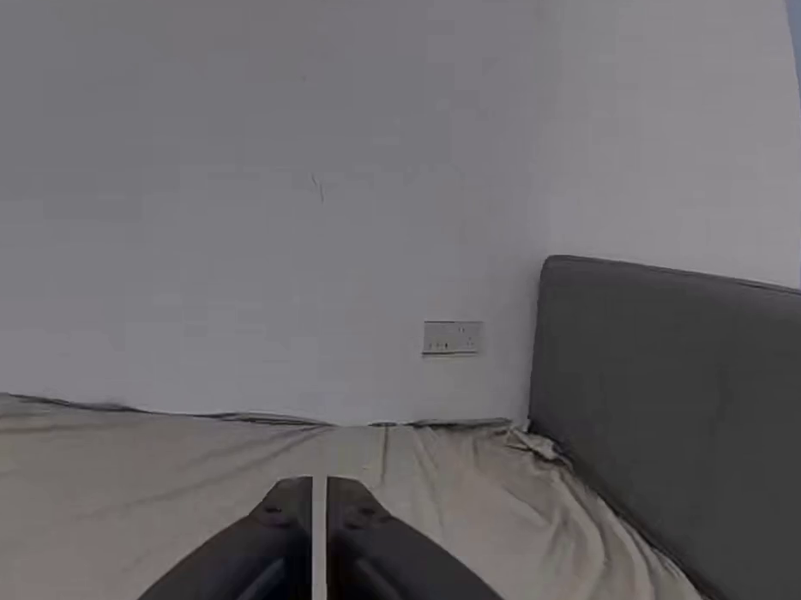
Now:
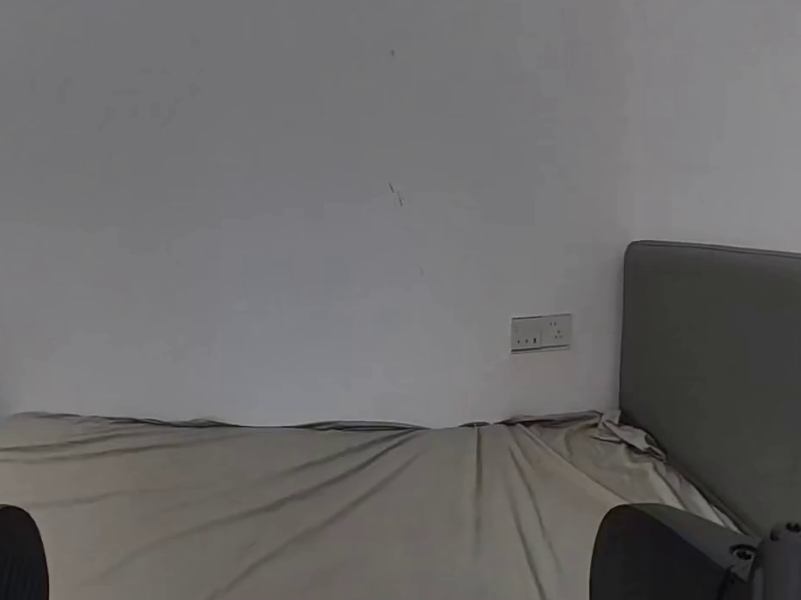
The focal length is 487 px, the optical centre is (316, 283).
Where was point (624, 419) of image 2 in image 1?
[533, 428]
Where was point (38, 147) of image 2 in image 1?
out of view
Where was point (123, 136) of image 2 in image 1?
[55, 108]
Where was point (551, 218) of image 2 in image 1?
[472, 226]
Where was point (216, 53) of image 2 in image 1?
[157, 34]
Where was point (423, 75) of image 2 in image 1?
[359, 76]
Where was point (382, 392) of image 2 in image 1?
[291, 386]
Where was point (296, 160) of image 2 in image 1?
[223, 148]
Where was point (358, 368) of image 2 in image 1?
[269, 360]
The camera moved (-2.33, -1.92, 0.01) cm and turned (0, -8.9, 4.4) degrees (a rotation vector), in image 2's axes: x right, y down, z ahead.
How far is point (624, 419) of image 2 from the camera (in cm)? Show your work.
In image 1: (533, 428)
Lens distortion: too large to triangulate
Estimated depth ≈ 116.2 cm
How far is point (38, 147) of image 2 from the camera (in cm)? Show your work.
In image 1: out of view, so can't triangulate
Estimated depth ≈ 139.3 cm
